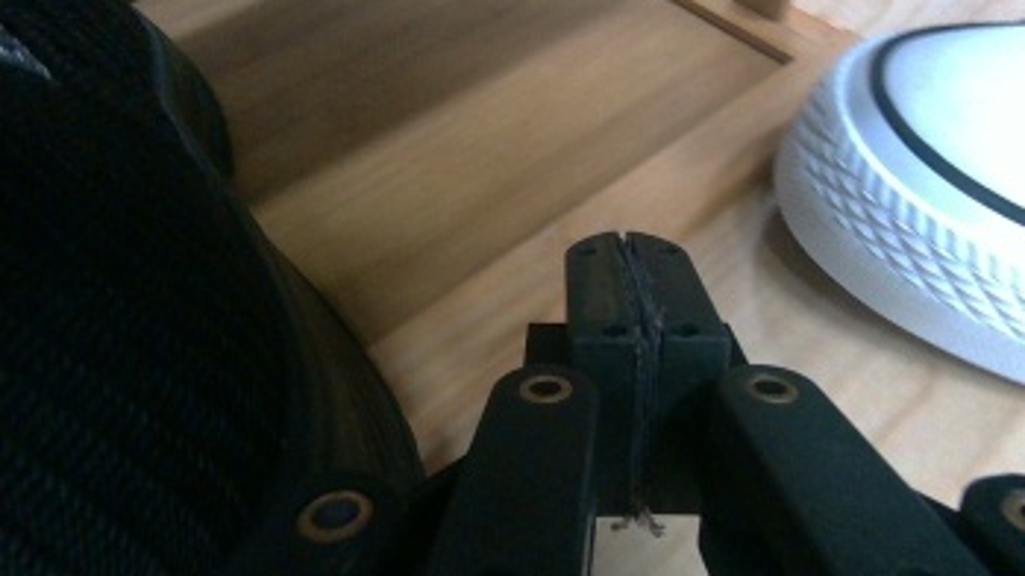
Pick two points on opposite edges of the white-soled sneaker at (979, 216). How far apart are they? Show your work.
Physical size ~ 6.8 cm
Endpoints: (979, 27), (979, 362)
Size in pixels = 362 - 27 = 335 px
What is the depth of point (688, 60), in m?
0.193
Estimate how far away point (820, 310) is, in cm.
14.7
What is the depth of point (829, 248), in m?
0.131
